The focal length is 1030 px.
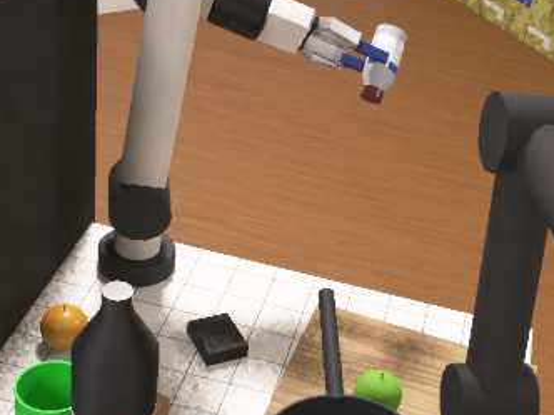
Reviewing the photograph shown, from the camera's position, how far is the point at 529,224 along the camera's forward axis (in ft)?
3.56

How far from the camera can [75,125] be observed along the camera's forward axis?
1482 mm

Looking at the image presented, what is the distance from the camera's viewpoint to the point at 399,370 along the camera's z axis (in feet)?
4.74

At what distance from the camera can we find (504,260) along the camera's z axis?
1.10 m

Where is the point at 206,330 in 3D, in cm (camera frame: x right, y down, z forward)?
(-9.7, 17.1, 144.0)

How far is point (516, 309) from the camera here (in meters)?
1.12

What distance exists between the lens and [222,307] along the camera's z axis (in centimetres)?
151.8

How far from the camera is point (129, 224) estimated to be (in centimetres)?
147.5

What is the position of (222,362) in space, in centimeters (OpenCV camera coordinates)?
(-7.3, 21.2, 142.2)

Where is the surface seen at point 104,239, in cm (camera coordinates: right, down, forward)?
(-25.1, 4.8, 156.2)

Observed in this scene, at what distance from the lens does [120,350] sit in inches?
41.38

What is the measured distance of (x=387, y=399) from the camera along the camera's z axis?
132.8cm
